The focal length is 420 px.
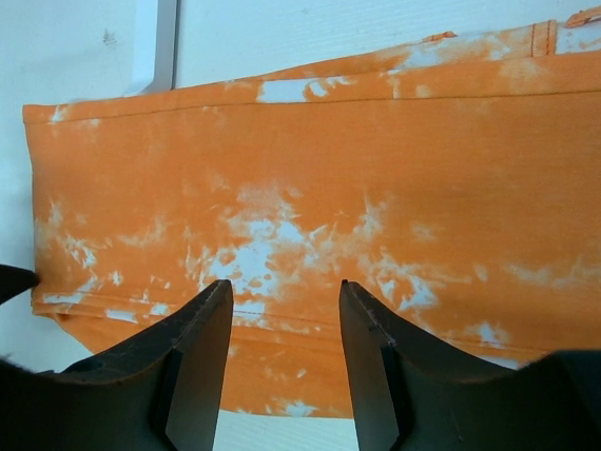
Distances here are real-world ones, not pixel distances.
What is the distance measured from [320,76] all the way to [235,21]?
0.103m

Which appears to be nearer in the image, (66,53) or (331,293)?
(331,293)

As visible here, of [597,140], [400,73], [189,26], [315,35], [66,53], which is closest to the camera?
[597,140]

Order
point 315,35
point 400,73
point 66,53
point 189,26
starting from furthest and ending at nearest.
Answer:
point 66,53 → point 189,26 → point 315,35 → point 400,73

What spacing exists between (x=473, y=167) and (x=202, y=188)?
179 mm

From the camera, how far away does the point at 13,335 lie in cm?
43.5

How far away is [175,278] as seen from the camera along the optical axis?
0.310 metres

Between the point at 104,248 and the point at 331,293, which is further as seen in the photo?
the point at 104,248

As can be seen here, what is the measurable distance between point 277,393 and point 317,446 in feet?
0.178

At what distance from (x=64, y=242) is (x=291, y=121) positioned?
24.2 centimetres

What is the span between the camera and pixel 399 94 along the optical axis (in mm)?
240

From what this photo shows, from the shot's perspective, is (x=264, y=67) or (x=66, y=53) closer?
(x=264, y=67)

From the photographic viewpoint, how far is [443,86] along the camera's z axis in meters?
0.229

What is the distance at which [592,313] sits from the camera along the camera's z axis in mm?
199

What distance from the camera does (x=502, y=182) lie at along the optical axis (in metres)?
0.219

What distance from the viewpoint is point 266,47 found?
0.991ft

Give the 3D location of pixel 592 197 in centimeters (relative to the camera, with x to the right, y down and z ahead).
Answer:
(13.9, -1.3, 20.1)

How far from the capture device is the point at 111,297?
0.339m

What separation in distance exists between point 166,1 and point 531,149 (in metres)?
0.290

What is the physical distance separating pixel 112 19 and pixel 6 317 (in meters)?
0.335

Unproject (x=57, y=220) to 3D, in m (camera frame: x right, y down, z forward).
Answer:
(-0.220, -0.004, 0.365)

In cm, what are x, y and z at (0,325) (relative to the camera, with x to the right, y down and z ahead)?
(-33.6, 11.2, 44.6)

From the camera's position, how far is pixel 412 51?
234mm
